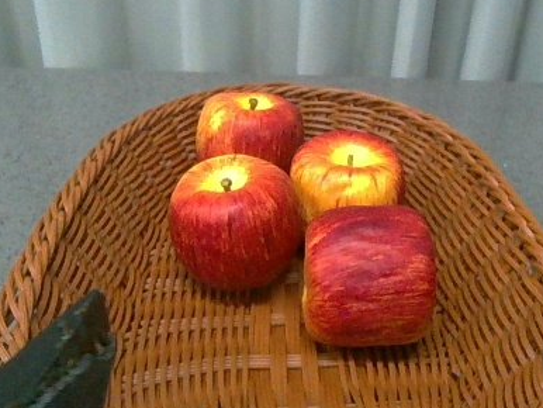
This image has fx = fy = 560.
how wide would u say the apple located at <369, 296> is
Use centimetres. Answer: 5.8 centimetres
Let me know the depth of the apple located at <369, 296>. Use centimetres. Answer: 24.5 centimetres
